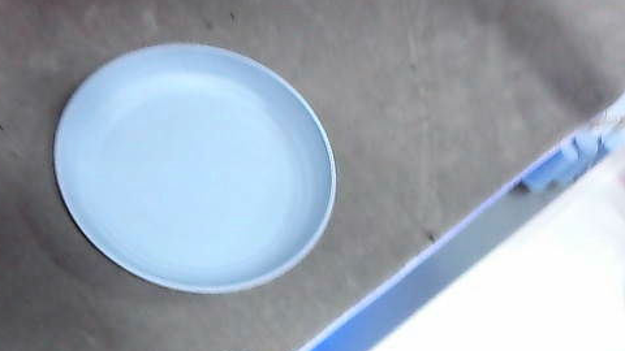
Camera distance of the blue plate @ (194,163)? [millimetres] The blue plate @ (194,163) sits about 439 mm away.
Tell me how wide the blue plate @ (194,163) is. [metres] I'd put it at 0.198 m.
